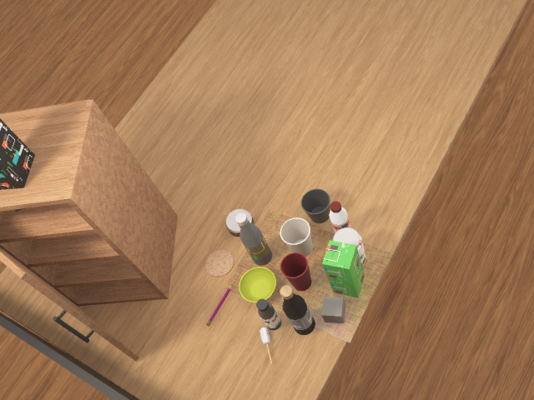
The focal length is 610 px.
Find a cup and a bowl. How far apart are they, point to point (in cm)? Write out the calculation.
Cup: pixel (297, 234), depth ~ 179.0 cm
Bowl: pixel (257, 284), depth ~ 176.8 cm
Gap across the image ~ 18.5 cm
Depth gap = 179.0 - 176.8 = 2.2 cm
Distance = sqrt(gap across the image**2 + depth gap**2) = sqrt(18.5**2 + 2.2**2) = 18.6 cm
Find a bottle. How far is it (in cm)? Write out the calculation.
Location: (254, 241)
Opposite edges: (243, 243), (261, 234)
Span in pixels = sqrt((261 - 243)**2 + (243 - 234)**2) = 20 px
True span ~ 5.7 cm
Depth = focal length * true span / span in pixels = 610 * 5.7 / 20 = 173.8 cm
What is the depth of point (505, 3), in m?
2.105
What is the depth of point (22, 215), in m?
1.550
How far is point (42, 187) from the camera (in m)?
1.391
